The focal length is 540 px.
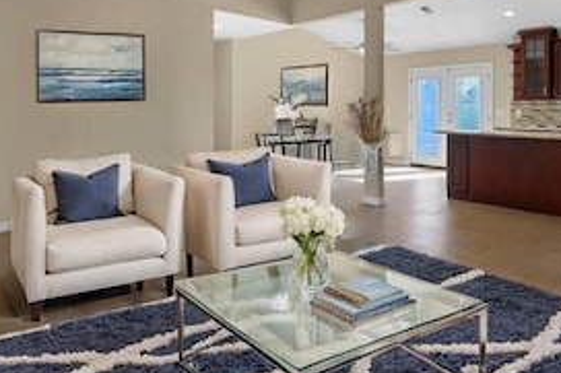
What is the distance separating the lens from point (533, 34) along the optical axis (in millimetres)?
7293

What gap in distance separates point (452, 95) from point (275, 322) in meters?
8.15

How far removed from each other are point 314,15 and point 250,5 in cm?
79

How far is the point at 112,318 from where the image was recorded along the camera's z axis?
315cm

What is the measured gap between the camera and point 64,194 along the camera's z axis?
11.7 ft

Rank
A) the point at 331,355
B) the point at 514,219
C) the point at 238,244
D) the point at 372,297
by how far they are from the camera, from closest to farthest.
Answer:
1. the point at 331,355
2. the point at 372,297
3. the point at 238,244
4. the point at 514,219

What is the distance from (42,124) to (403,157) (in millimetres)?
6704

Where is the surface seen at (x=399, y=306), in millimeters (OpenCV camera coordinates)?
(484, 463, 2205)

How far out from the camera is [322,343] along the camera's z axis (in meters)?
1.95

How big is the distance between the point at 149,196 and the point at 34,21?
2.91m

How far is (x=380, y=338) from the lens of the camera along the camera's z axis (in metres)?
1.95

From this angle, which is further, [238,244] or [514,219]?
[514,219]

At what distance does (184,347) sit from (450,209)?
160 inches

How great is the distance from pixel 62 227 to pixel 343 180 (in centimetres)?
545

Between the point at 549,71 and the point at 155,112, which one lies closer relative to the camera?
the point at 155,112

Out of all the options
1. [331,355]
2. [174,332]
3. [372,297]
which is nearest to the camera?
[331,355]

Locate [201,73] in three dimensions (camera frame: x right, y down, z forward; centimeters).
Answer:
(-87, -131, 617)

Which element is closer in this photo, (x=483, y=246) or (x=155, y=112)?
(x=483, y=246)

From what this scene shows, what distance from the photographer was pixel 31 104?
18.2 ft

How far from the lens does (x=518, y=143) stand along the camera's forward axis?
5.81 meters

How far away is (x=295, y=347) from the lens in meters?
1.93

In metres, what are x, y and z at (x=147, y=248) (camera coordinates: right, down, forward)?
(-0.75, 0.33, 3.36)

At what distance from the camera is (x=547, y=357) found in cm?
248
